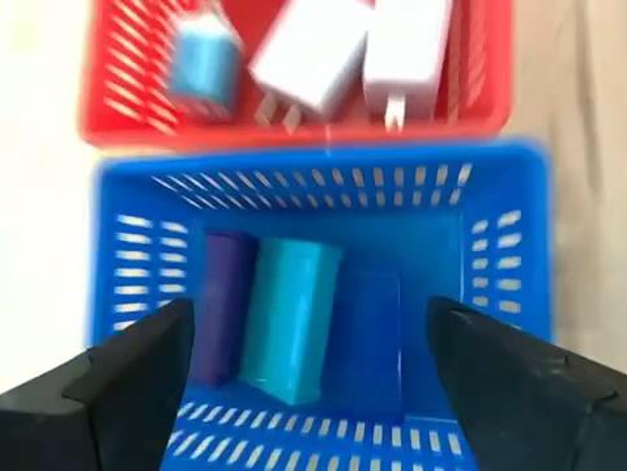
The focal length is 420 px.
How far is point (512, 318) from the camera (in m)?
0.129
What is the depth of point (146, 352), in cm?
7.5
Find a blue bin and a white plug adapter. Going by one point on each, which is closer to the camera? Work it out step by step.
Blue bin: pixel (429, 209), depth: about 17.4 cm
White plug adapter: pixel (410, 21), depth: about 14.6 cm
Comparison: 14.6 < 17.4
Closer: white plug adapter
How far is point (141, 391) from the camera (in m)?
0.073
